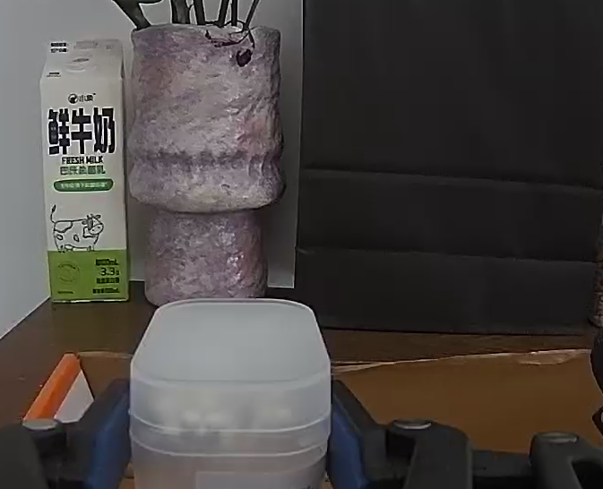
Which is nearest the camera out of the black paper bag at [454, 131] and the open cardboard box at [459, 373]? the open cardboard box
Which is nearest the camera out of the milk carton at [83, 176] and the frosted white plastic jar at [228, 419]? the frosted white plastic jar
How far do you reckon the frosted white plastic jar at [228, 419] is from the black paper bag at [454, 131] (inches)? About 17.5 in apart.
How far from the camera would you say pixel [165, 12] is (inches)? 21.3 in, roughly.
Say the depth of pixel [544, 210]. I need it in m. Roughly 0.525 m from the viewpoint.
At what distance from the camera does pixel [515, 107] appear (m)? 0.512 m.
